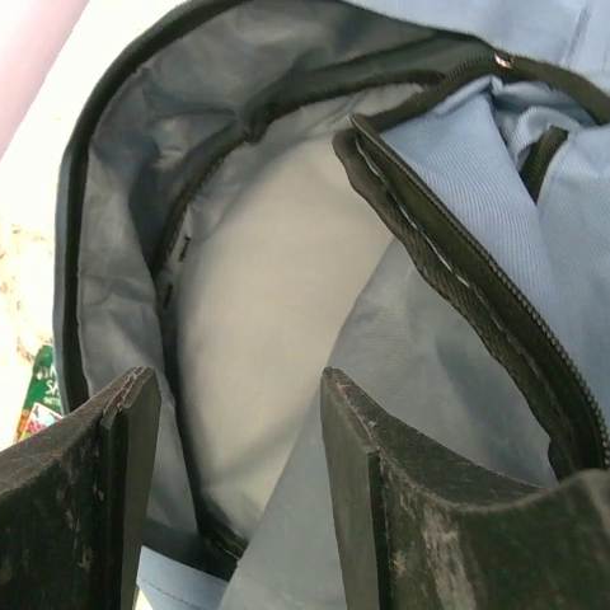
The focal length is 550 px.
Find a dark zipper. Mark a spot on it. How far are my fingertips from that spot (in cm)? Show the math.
Where the fingertips would meet: pixel (238, 379), depth ≈ 14.9 cm
Dark zipper: pixel (552, 140), depth ≈ 20.1 cm
Forward = object depth - fingertip depth = 20.1 - 14.9 = 5.2 cm
Right of the fingertips ≈ 11.3 cm
Down from the fingertips ≈ -8.1 cm
Straight-line distance = √(forward² + right² + down²) = √(5.2² + 11.3² + (-8.1)²) = 14.8 cm
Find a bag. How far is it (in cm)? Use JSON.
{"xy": [506, 210], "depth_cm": 19.0}
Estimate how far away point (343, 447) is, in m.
0.105
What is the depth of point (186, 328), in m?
0.331
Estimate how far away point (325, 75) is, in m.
0.305
